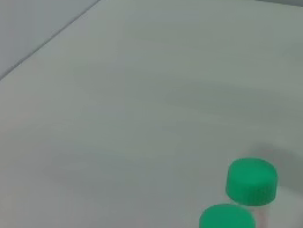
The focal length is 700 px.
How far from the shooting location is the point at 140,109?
556 millimetres

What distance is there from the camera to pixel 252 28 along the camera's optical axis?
0.71 meters

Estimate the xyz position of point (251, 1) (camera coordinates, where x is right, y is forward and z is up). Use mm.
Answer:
(111, 775, 125)

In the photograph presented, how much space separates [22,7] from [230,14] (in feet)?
0.79

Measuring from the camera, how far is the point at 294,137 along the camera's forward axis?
528mm

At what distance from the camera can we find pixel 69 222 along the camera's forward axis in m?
0.43

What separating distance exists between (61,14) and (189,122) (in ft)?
0.66

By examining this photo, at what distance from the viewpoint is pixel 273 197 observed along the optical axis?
0.932 feet

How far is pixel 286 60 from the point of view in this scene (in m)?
0.65

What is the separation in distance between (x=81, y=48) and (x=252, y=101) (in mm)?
173

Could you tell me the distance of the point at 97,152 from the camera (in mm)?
502

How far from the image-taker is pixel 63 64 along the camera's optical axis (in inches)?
24.41

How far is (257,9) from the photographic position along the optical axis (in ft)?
2.48

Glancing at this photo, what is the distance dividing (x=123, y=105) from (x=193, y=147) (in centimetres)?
7.9

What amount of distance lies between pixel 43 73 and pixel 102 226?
21.0 cm

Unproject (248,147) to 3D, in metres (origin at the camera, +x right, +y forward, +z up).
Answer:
(0.071, 0.513, -0.025)

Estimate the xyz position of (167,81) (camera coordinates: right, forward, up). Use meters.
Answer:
(0.013, 0.600, 0.028)
